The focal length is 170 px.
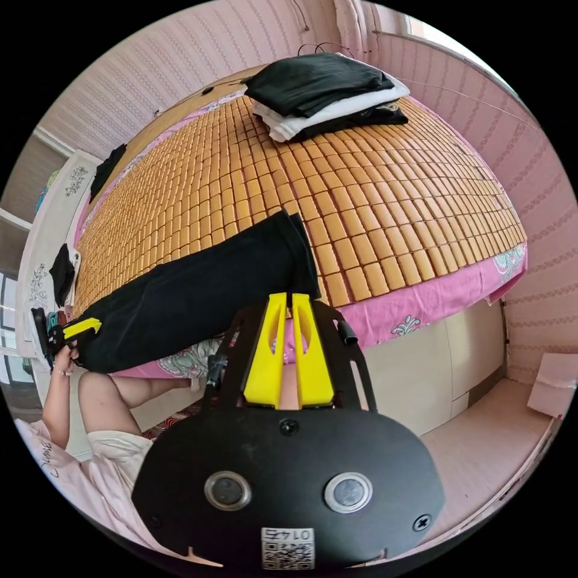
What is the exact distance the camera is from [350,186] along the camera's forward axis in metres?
0.179

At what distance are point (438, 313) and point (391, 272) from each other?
0.286 feet

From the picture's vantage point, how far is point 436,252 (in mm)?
150

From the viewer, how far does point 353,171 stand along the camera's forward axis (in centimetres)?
18.3

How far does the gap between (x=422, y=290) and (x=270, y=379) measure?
182 mm

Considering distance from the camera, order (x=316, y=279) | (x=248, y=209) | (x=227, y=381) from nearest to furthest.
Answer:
(x=227, y=381) → (x=316, y=279) → (x=248, y=209)

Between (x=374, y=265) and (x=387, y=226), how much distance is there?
0.054 m

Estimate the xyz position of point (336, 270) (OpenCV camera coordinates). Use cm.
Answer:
(4.8, -2.7, 17.1)

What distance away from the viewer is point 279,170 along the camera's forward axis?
0.206 meters

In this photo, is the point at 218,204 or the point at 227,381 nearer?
the point at 227,381

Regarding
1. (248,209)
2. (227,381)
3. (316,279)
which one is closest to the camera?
(227,381)

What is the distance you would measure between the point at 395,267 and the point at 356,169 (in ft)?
0.477

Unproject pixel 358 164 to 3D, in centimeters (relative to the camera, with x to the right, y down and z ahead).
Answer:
(9.5, -18.5, 18.4)

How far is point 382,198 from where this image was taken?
0.565 feet

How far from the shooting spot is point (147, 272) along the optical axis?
0.731 feet

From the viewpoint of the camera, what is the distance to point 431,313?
15.9 centimetres

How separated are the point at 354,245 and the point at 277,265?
8.6 cm

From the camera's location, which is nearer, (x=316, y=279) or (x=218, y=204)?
(x=316, y=279)

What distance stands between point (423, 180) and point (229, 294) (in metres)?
0.312

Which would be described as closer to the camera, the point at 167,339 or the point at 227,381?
the point at 227,381

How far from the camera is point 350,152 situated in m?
0.189

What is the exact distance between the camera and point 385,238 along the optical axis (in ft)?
0.539

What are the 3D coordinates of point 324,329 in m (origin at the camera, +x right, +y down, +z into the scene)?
(0.018, 0.018, 0.087)
